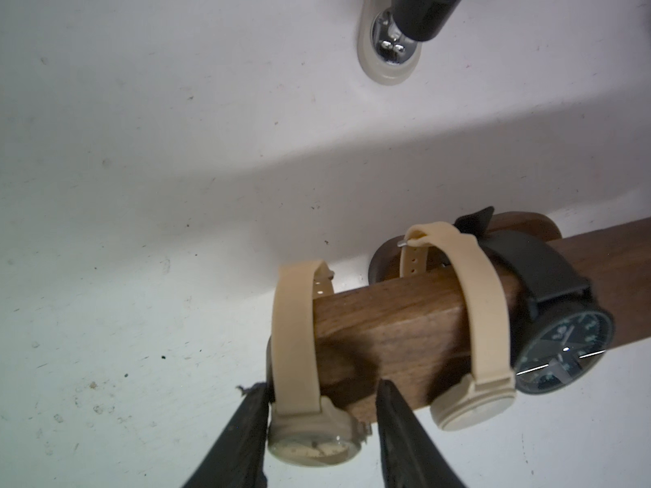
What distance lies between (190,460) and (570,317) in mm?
221

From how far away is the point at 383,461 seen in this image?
0.09 m

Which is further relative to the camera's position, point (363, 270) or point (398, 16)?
point (363, 270)

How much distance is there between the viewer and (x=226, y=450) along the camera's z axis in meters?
0.07

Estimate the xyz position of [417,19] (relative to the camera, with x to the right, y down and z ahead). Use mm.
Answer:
(41, -93, 119)

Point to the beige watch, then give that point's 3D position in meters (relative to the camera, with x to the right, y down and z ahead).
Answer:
(311, 443), at (-0.004, 0.057, 0.083)

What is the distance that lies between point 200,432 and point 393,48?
25.0 centimetres

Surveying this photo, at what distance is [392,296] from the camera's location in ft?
0.31

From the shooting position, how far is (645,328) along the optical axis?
0.367ft

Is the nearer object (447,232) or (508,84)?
(447,232)

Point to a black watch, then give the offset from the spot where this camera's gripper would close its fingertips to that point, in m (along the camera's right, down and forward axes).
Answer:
(561, 346), offset (0.082, -0.016, 0.000)

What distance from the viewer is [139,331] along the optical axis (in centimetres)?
16.5

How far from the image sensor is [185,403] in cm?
17.5

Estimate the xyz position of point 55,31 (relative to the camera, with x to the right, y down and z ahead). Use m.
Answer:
(-0.138, -0.102, 0.139)

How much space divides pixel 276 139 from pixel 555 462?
321 millimetres

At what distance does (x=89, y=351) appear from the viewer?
0.533 feet

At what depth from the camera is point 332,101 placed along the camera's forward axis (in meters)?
0.16

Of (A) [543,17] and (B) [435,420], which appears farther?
(A) [543,17]

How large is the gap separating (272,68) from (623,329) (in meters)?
0.20
